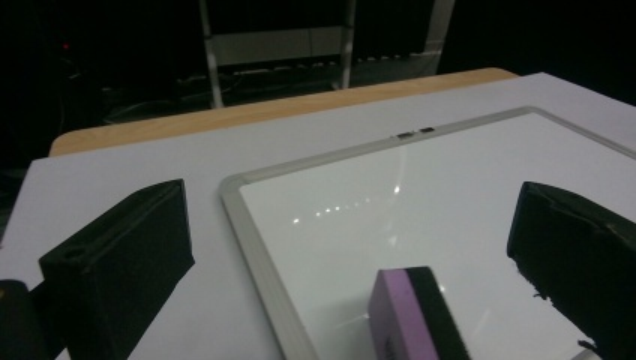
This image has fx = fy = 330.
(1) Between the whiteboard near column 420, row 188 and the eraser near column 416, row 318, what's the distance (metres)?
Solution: ~0.177 metres
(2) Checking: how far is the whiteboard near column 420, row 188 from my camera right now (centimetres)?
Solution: ~31.1 centimetres
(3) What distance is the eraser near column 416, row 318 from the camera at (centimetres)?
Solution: ~15.2 centimetres
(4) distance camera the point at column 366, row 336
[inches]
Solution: ~7.8 inches
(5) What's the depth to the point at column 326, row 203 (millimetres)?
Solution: ~289 millimetres
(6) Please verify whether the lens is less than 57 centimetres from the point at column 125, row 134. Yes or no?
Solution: yes
